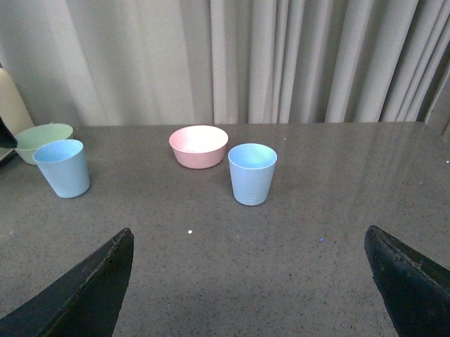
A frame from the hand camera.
In order to align with the cup seen at (252, 161), should the arm translate left or right?
Right.

What's the forward offset of the cup seen at (252, 161) from the fingertips along the tool axis? Round it.
35 cm.

